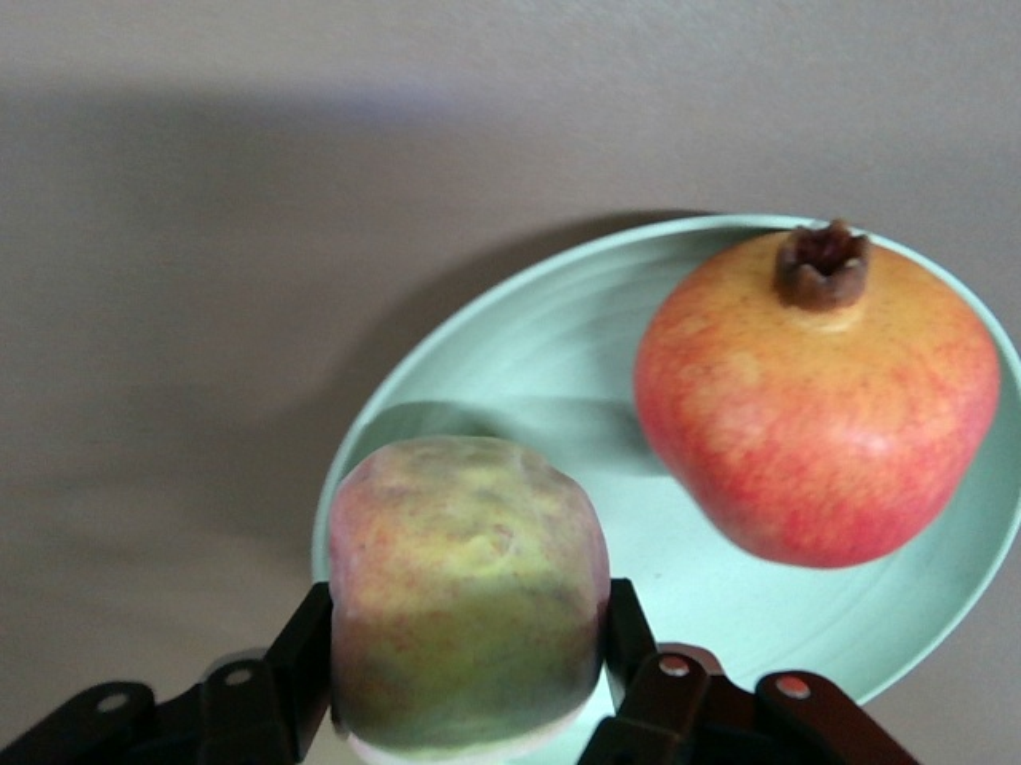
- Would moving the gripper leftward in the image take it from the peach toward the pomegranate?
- No.
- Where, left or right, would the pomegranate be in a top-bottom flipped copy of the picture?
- Right.
